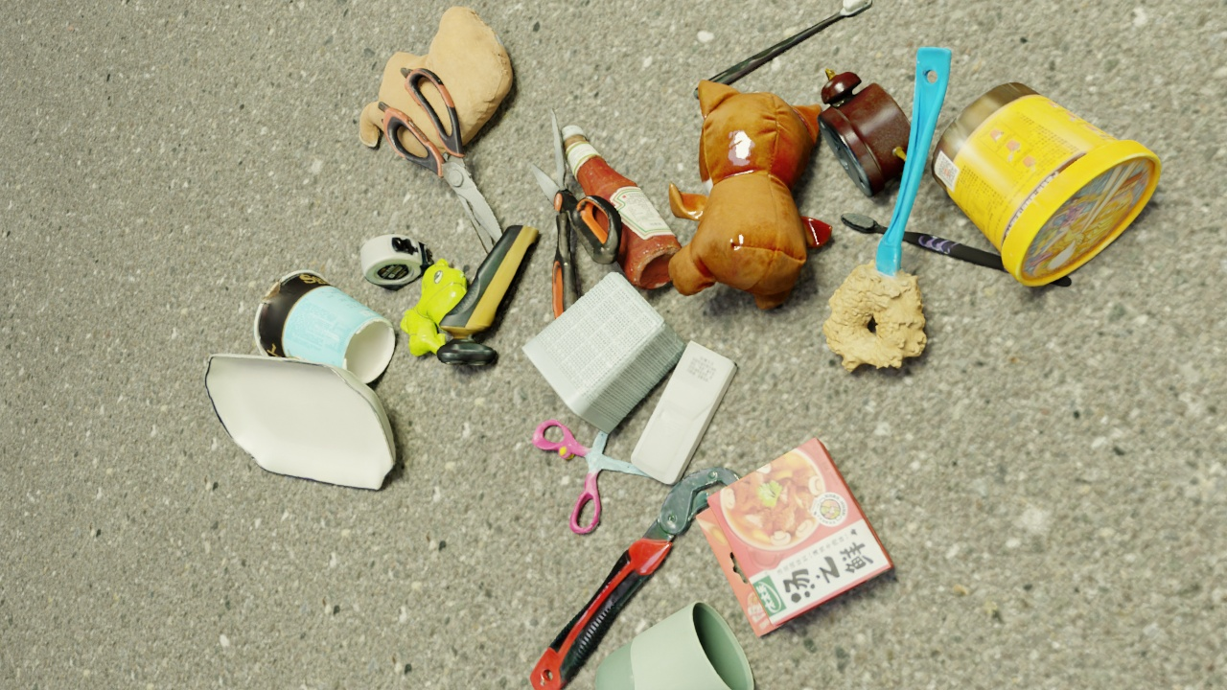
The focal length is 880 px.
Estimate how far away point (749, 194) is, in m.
0.696
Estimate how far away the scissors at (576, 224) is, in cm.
85.5
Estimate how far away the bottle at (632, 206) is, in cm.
85.2
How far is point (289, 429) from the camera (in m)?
0.940
